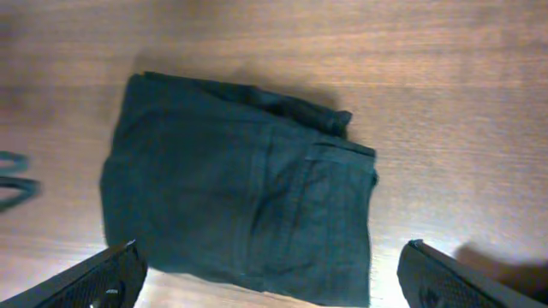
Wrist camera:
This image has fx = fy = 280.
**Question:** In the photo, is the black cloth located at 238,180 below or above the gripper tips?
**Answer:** The black cloth located at 238,180 appears above the gripper tips in the photo.

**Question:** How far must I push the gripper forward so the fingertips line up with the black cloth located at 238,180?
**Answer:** Approx. 167 mm.

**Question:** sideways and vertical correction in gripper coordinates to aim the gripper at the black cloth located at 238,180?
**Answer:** Move 34 mm to the left and 67 mm down.

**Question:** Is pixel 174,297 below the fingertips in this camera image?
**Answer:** Yes.

